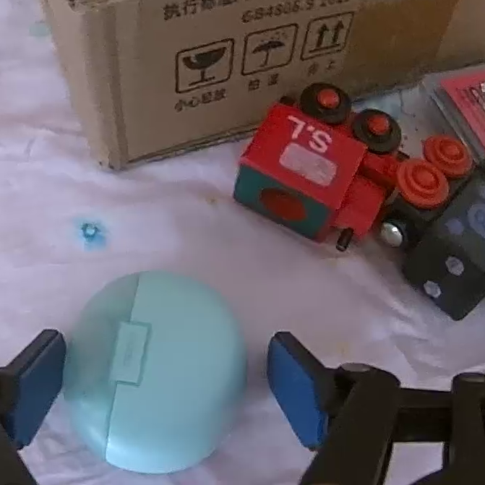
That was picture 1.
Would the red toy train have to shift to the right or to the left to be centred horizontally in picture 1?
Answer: Left
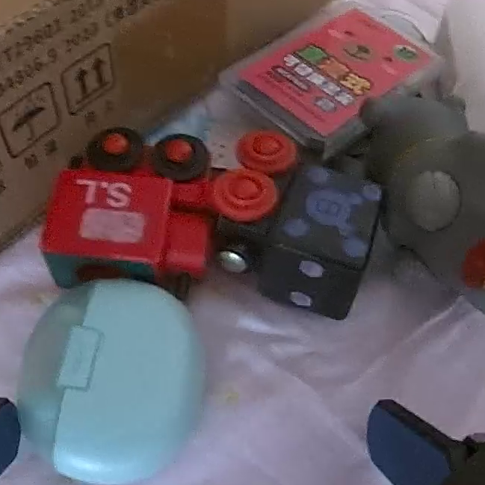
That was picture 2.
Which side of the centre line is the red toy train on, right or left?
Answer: Left
